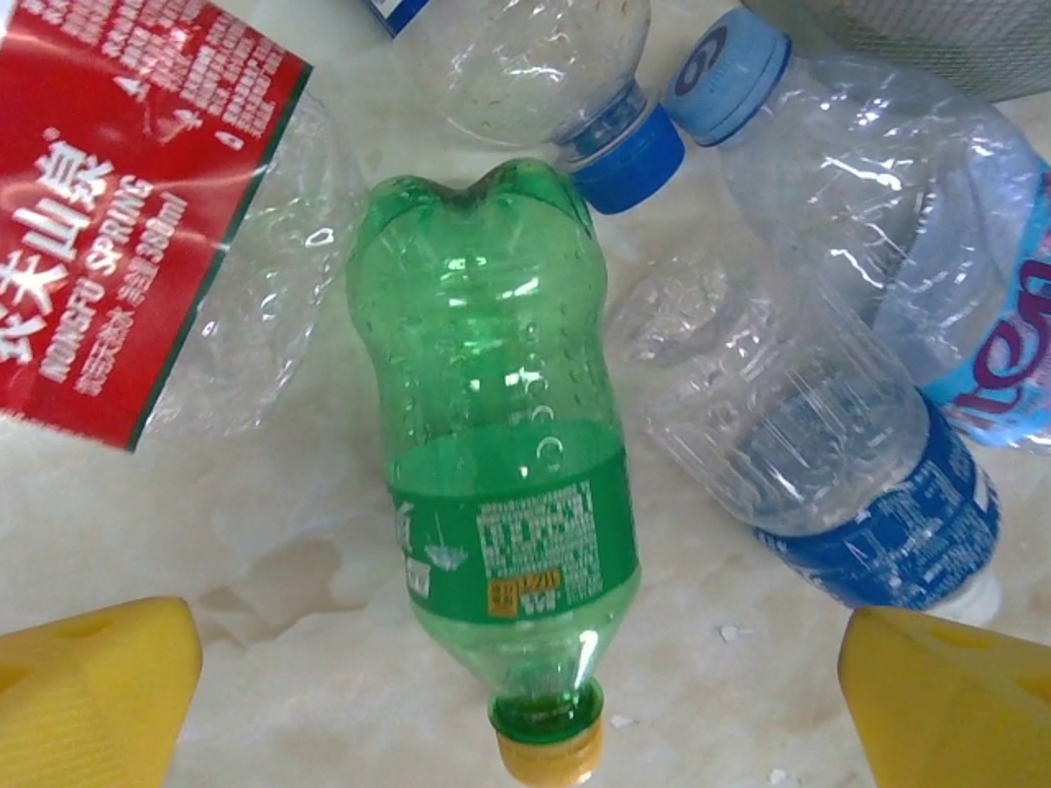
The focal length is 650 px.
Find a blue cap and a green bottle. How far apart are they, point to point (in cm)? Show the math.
Blue cap: pixel (731, 73), depth ≈ 16.4 cm
Green bottle: pixel (477, 283), depth ≈ 13.8 cm
Gap in the image plane ≈ 8.6 cm
Depth gap = 16.4 − 13.8 = 2.6 cm
Total distance = √(gap in the image plane² + depth gap²) = √(8.6² + 2.6²) = 9.0 cm
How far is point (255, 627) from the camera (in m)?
0.185
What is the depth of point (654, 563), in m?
0.224
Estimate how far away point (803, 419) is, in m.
0.188
